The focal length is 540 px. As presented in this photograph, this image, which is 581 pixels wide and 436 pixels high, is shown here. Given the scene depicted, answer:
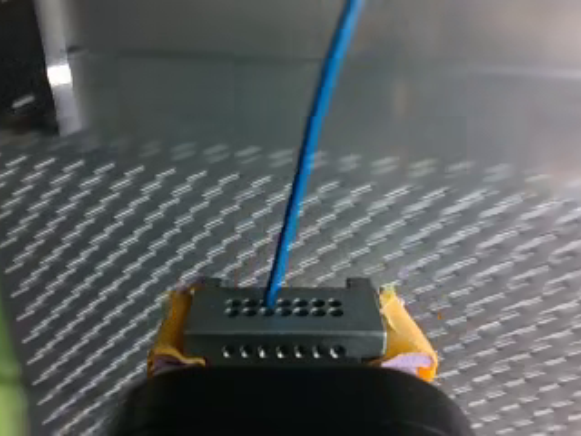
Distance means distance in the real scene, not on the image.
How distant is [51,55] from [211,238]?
142 millimetres

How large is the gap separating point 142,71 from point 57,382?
0.26 metres

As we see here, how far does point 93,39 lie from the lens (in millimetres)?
309

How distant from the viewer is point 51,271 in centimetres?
37.8

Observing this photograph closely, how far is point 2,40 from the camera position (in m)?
0.32

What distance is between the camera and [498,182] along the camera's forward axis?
0.30 meters

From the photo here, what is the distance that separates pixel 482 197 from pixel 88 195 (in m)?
0.24

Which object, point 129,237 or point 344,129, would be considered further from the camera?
point 129,237

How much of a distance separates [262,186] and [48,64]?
143 millimetres

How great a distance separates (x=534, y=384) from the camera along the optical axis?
346mm

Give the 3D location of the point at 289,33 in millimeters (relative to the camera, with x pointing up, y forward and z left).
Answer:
(97, 291, 1)

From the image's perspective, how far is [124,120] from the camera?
325 millimetres

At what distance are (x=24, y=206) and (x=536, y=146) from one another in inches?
12.39

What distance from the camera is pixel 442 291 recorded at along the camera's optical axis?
0.33 metres

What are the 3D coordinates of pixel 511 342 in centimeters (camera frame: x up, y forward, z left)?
(-7.6, 33.8, -13.5)

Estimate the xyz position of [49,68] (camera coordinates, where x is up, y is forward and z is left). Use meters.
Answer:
(0.087, 0.318, 0.140)

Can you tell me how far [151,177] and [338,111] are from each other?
12.2cm

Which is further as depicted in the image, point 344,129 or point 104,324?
point 104,324

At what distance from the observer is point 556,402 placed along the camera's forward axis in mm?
349

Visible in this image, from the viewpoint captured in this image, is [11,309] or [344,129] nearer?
[344,129]

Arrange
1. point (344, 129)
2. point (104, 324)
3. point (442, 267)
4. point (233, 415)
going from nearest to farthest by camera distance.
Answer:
point (233, 415)
point (344, 129)
point (442, 267)
point (104, 324)

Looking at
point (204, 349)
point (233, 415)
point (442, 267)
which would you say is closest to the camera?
point (233, 415)

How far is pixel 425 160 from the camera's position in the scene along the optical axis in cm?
30.5
